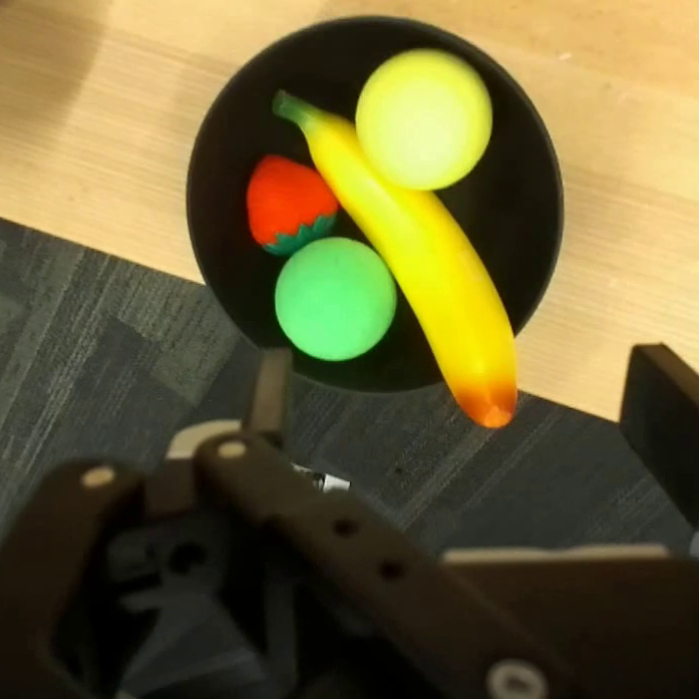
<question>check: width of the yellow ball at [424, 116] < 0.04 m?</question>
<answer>No.</answer>
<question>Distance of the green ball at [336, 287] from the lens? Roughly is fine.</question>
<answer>Roughly 0.35 m.</answer>
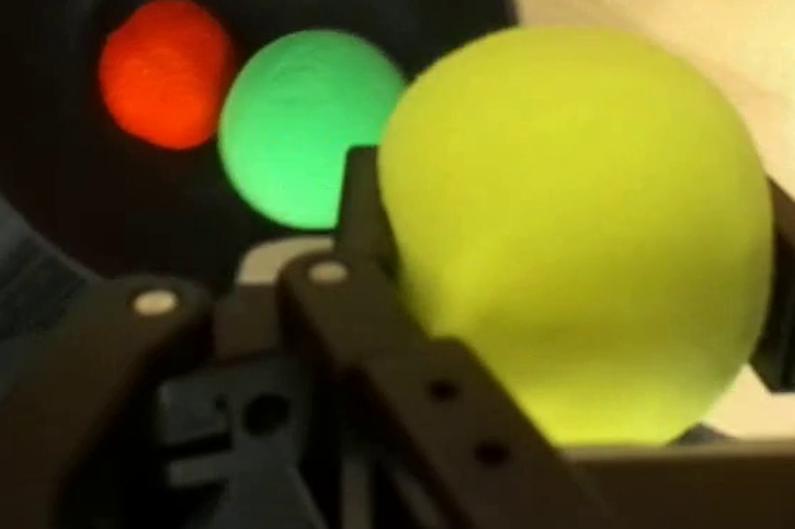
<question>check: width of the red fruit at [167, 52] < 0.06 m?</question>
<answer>Yes.</answer>
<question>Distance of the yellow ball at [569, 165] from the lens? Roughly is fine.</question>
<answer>Roughly 0.14 m.</answer>
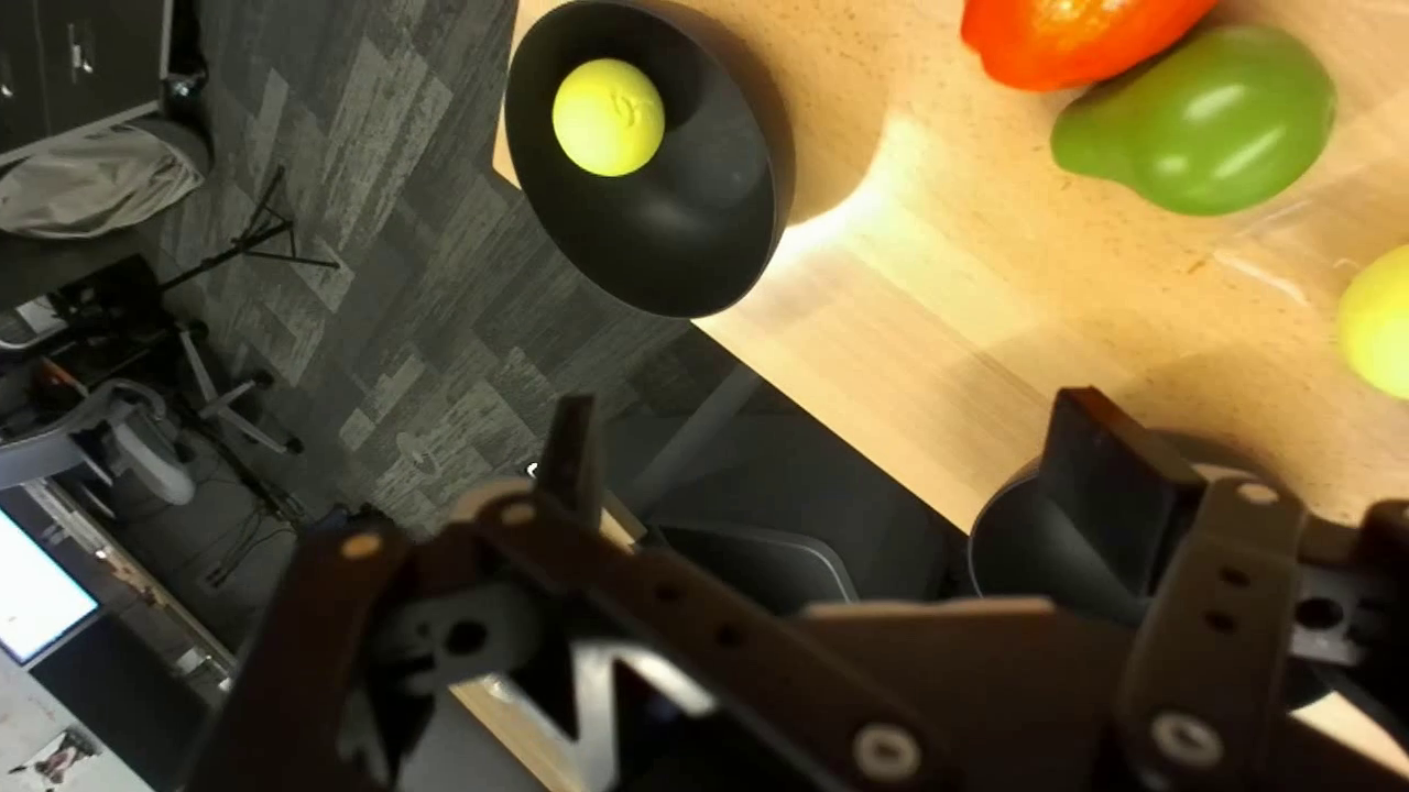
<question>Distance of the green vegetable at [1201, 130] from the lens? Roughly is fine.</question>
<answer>Roughly 0.27 m.</answer>
